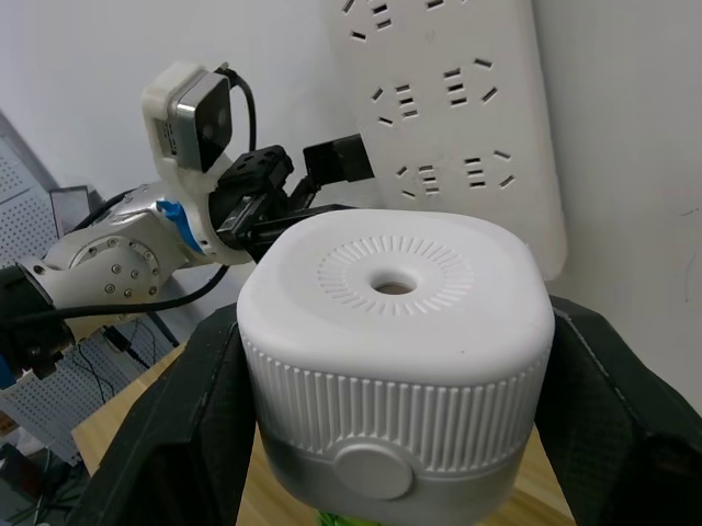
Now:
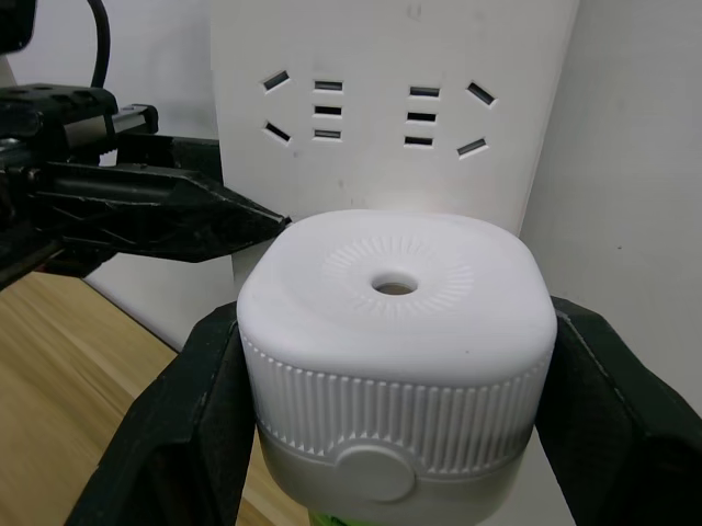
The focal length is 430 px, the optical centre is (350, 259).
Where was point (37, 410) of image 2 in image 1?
hidden
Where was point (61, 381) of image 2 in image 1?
hidden
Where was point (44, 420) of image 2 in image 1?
hidden
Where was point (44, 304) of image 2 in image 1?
hidden
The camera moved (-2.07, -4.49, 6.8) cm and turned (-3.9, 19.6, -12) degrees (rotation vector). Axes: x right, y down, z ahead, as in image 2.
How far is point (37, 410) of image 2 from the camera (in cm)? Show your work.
Match in image 1: hidden, so can't triangulate
Depth by eye ≈ 37.2 cm
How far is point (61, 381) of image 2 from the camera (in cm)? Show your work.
Match in image 1: hidden, so can't triangulate
Depth by eye ≈ 39.4 cm
